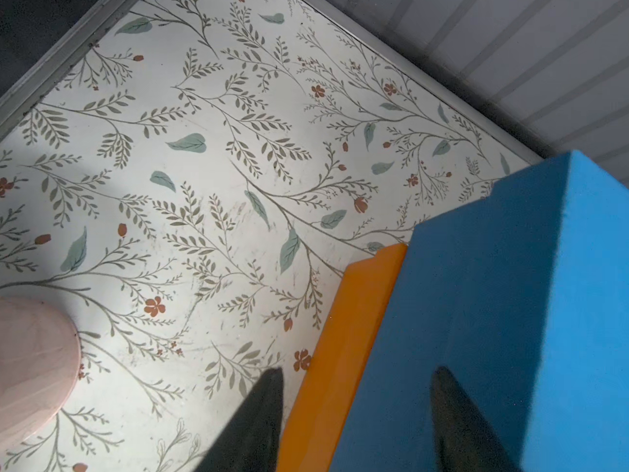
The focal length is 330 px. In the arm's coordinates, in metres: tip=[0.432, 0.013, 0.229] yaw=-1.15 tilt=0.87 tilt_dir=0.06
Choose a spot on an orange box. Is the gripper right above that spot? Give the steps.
Orange box: at (342, 362)
Where the gripper would land: (258, 340)
Error right in the picture ≈ 0.043 m
Error up in the picture ≈ -0.009 m
Picture right, in the arm's axes = (cos(yaw), sin(yaw)) = (cos(-1.15), sin(-1.15)) = (0.408, -0.913)
Picture up, in the arm's axes = (-sin(yaw), cos(yaw)) = (0.913, 0.408)
Move = error right · picture right + error up · picture up = 0.043 · (0.408, -0.913) + (-0.009) · (0.913, 0.408) = (0.009, -0.043) m
New position = tip + move = (0.432, 0.013) + (0.009, -0.043) = (0.441, -0.030) m
Distance to move = √(0.009² + (-0.043)²) = 0.044 m
Lined up (within 0.02 m)? 0.044 ≥ 0.02, so no
